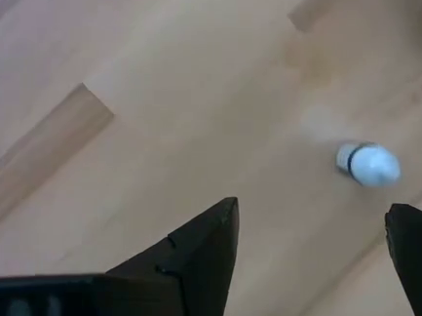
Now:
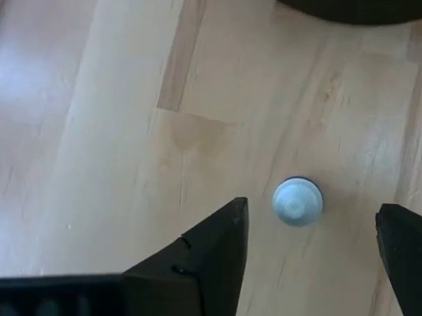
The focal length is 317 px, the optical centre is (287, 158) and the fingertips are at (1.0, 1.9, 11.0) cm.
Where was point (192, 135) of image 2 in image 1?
[302, 58]
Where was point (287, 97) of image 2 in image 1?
[391, 81]
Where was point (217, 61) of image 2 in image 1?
[357, 16]
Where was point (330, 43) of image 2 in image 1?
out of view
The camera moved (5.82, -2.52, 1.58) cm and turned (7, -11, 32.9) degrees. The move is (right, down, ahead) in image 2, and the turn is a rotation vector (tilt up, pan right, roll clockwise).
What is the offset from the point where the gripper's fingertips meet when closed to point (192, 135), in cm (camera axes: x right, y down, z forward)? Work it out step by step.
In image 1: (302, 58)
Lens distortion: small
Corrected for the turn = (302, 58) rotated by (-7, 11, -32.9) degrees = (314, 87)
Parallax in x = 314 − 192 = 122 px
Pixels from centre = 314 − 287 = 27 px
Depth = (focal length × move right − pixels from centre × move ahead) ÷ parallax = (317 × 5.82 − 27 × 1.58) ÷ 122 = (1844.94 − 42.66) ÷ 122 = 1802.28 ÷ 122 = 14.8 cm
Right of the camera = (x − centre x) × depth ÷ focal length = (192 − 287) × 14.8 ÷ 317 = -4.4 cm
Down from the camera = (y − centre y) × depth ÷ focal length = (135 − 158) × 14.8 ÷ 317 = -1.1 cm
Offset = (right, down, depth) − fingertips = (-4.4, -1.1, 14.8) − (1.0, 1.9, 11.0) = (-5.4, -3.0, 3.8) cm
If I closed now, would that point be between the fingertips? no
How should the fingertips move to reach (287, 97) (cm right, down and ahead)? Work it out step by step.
In image 1: (391, 81)
Lens distortion: small
Corrected for the turn = (391, 81) rotated by (-7, 11, -32.9) degrees = (404, 53)
Parallax in x = 404 − 287 = 117 px
Pixels from centre = 404 − 287 = 117 px
Depth = (focal length × move right − pixels from centre × move ahead) ÷ parallax = (317 × 5.82 − 117 × 1.58) ÷ 117 = (1844.94 − 184.86) ÷ 117 = 1660.08 ÷ 117 = 14.2 cm
Right of the camera = (x − centre x) × depth ÷ focal length = (287 − 287) × 14.2 ÷ 317 = 0.0 cm
Down from the camera = (y − centre y) × depth ÷ focal length = (97 − 158) × 14.2 ÷ 317 = -2.7 cm
Offset = (right, down, depth) − fingertips = (0.0, -2.7, 14.2) − (1.0, 1.9, 11.0) = (-1.0, -4.6, 3.2) cm
If I closed now, would that point be between the fingertips? no
